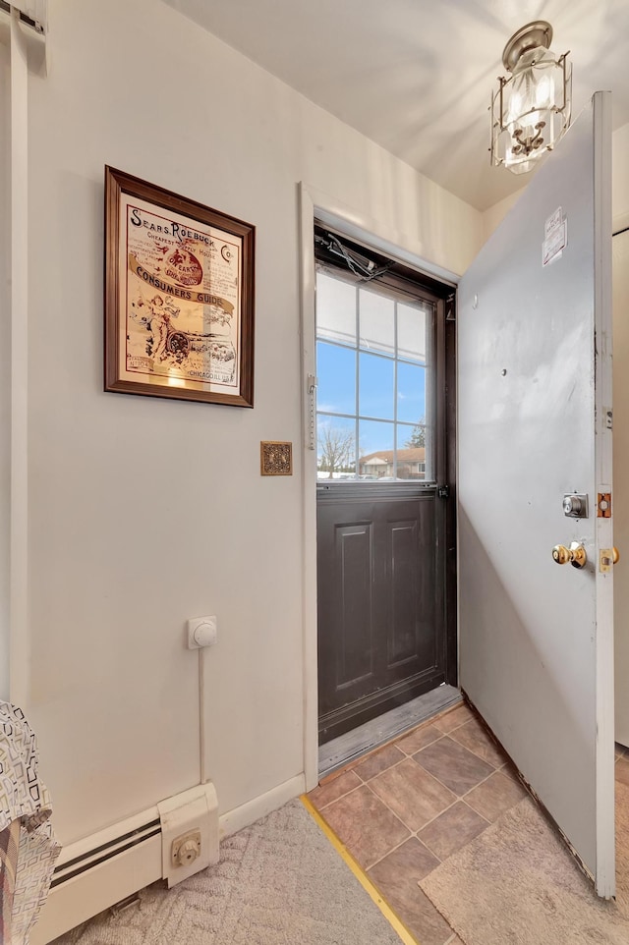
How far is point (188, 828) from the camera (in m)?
1.052
